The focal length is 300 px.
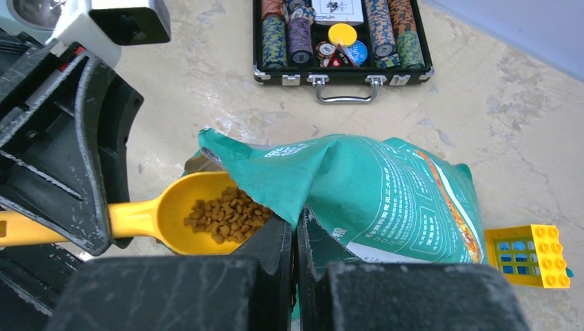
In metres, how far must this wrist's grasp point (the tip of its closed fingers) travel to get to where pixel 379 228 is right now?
0.04

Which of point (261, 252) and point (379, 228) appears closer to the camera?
point (261, 252)

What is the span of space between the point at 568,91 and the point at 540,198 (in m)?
0.23

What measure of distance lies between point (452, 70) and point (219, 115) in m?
0.43

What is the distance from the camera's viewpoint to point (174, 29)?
20.58 inches

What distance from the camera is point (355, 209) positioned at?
150 millimetres

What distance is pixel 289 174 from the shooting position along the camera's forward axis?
0.13 m

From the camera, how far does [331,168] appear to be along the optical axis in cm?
14.7

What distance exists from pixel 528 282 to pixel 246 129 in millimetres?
409

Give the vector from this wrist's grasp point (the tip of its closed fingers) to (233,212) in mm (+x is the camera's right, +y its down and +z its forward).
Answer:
(-45, 6, 74)

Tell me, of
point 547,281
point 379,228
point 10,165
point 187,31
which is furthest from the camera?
point 187,31

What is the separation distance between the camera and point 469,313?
0.03m

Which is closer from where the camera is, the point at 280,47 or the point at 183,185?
the point at 183,185

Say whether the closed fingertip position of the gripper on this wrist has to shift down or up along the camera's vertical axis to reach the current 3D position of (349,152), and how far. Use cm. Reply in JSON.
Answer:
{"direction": "up", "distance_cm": 3.5}

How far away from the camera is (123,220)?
0.628ft

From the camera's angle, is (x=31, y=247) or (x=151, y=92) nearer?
(x=31, y=247)

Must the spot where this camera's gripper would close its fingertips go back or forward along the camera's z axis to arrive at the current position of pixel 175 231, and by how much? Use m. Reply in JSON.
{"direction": "forward", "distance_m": 0.057}

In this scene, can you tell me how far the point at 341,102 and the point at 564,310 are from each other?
448 mm

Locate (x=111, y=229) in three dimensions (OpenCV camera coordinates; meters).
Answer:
(-0.118, 0.038, 0.188)

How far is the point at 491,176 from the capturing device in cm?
48.3

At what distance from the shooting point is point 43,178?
0.590 ft

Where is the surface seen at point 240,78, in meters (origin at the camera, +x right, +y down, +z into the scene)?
(-0.096, -0.152, 0.502)

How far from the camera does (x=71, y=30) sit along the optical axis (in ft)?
0.60

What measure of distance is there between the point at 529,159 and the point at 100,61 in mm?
605

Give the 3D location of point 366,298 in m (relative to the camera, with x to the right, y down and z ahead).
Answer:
(0.007, 0.014, 0.031)

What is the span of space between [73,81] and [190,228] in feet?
0.39

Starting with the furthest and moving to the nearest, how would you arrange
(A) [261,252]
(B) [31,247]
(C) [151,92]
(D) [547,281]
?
(C) [151,92] > (B) [31,247] > (D) [547,281] > (A) [261,252]
